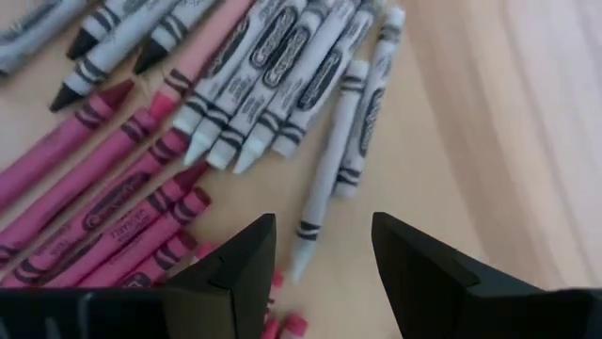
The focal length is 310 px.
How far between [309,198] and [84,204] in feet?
0.281

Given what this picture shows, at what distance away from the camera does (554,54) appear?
0.478 ft

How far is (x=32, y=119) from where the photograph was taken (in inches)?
4.41

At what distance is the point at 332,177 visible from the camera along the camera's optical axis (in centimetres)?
12.6

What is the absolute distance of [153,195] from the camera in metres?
0.113

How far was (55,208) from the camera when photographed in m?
0.108

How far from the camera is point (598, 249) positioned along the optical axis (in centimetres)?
14.9

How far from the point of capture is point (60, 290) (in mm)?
35

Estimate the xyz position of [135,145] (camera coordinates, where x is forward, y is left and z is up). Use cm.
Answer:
(11.5, 6.2, 1.0)

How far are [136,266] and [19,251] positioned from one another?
0.040 metres

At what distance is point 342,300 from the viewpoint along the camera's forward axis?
5.09 inches

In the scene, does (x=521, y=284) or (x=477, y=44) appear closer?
(x=521, y=284)

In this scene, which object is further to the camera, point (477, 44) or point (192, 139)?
point (477, 44)

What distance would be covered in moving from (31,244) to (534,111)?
21.9cm

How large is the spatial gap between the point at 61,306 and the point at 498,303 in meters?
0.062

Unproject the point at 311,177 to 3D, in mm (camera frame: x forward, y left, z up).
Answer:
(128, -5, -3)

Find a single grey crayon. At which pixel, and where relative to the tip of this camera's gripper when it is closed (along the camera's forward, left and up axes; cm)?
(324, 192), offset (1.7, 0.0, 1.0)

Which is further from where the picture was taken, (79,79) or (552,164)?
(552,164)
